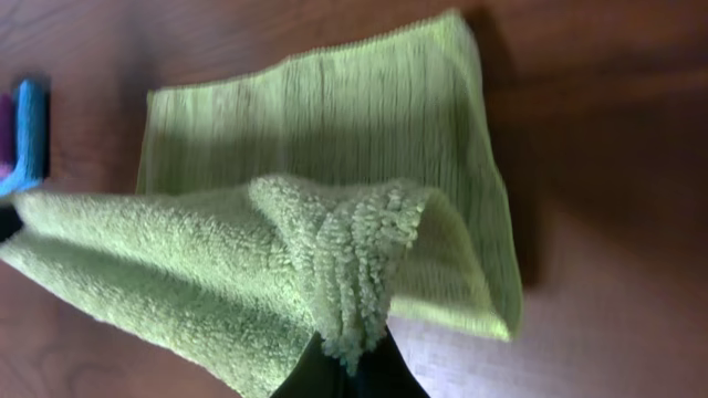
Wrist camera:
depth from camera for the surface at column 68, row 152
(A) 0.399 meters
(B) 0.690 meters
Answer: (A) 0.399 meters
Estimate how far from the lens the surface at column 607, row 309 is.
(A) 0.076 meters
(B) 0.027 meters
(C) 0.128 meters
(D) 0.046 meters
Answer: (C) 0.128 meters
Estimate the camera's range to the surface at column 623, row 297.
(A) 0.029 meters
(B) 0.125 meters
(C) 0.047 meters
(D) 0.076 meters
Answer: (B) 0.125 meters
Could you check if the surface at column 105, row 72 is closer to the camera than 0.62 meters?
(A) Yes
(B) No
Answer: (A) Yes
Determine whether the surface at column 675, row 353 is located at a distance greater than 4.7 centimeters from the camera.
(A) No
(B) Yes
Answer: (B) Yes
